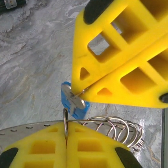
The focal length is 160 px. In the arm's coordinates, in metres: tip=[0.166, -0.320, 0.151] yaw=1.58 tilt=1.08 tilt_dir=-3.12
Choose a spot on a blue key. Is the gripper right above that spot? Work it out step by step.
Blue key: at (73, 105)
Where the gripper would land: (68, 161)
Gap right in the picture ~ 0.005 m
Gap up in the picture ~ 0.018 m
Picture right, in the arm's axes = (cos(yaw), sin(yaw)) = (cos(1.58), sin(1.58)) = (-0.009, 1.000)
Picture up, in the arm's axes = (-sin(yaw), cos(yaw)) = (-1.000, -0.009)
Move = gap right * picture right + gap up * picture up = 0.005 * (-0.009, 1.000) + 0.018 * (-1.000, -0.009) = (-0.018, 0.005) m
Goal = tip + move = (0.166, -0.320) + (-0.018, 0.005) = (0.148, -0.315) m
Length of the move = sqrt((-0.018)**2 + 0.005**2) = 0.019 m
Lined up (within 0.02 m)? 0.019 < 0.02, so yes
